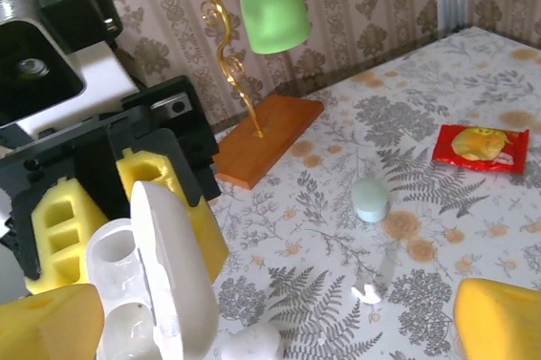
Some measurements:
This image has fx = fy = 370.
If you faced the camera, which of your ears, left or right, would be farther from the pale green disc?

right

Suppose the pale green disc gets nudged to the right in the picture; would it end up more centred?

no

